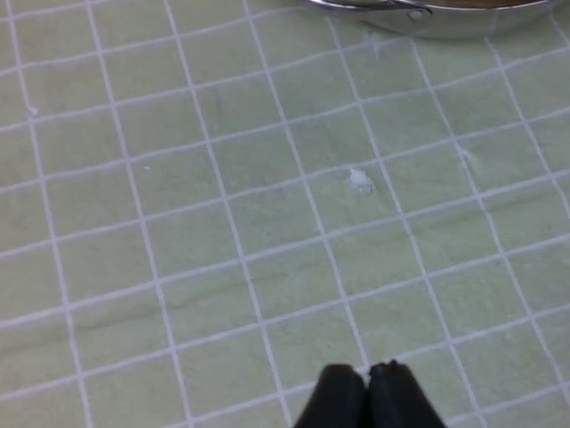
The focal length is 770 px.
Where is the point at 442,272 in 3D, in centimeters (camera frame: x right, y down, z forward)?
(8.7, 3.3, 42.3)

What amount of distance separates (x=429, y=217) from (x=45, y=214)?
214 mm

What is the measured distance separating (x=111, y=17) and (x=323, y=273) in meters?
0.21

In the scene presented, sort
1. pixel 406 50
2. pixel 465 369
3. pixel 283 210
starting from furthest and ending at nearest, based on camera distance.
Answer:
pixel 406 50, pixel 283 210, pixel 465 369

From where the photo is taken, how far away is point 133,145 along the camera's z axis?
459mm

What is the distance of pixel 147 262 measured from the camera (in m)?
0.43

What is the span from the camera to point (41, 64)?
0.48 meters

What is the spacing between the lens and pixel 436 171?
0.45 metres

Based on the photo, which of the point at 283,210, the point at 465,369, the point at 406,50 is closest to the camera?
the point at 465,369

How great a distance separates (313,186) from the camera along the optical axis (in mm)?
446

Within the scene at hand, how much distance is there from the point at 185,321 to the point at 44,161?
0.13 m

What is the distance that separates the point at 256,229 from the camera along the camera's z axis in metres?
0.44

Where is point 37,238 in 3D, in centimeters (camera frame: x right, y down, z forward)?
(-13.4, 1.3, 43.5)

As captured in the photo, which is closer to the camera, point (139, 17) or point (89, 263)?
point (89, 263)

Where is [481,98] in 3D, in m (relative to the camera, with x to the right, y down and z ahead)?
(0.121, -0.071, 0.471)

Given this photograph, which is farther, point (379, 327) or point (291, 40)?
point (291, 40)

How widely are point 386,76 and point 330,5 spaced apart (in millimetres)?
82

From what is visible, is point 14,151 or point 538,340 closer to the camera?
point 538,340

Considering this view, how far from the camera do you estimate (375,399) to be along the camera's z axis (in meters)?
0.10

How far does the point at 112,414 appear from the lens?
1.293 feet

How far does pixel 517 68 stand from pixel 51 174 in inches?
11.31

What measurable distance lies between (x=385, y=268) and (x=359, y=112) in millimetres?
102

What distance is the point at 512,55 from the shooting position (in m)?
0.48
